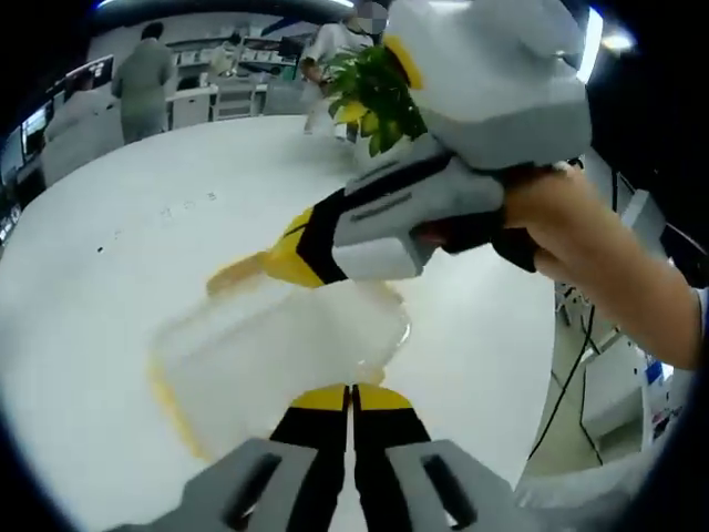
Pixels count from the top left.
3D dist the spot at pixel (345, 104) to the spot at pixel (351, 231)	399 millimetres.
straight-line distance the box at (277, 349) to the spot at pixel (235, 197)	258 millimetres.
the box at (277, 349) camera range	196 millimetres.
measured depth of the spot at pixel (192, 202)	293 millimetres.
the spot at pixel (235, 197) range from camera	326 millimetres.
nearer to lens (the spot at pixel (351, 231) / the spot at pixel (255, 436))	The spot at pixel (351, 231).
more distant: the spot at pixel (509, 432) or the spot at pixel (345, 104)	The spot at pixel (345, 104).
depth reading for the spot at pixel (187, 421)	125 millimetres.
